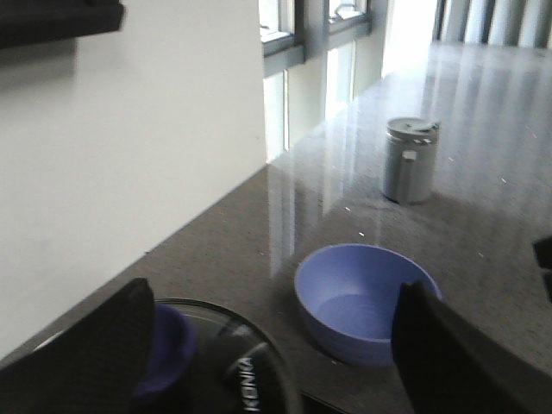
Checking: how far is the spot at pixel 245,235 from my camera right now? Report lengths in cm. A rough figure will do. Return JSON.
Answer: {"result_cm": 64}
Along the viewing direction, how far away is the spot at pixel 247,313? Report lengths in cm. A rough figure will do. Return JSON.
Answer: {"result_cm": 49}
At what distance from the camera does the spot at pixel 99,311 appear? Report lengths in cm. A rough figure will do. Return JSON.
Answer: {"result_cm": 9}
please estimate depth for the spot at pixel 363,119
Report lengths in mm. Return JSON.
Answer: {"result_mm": 1111}
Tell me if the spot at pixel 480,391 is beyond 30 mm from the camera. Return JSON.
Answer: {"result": true}
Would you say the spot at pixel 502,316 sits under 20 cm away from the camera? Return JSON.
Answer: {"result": false}
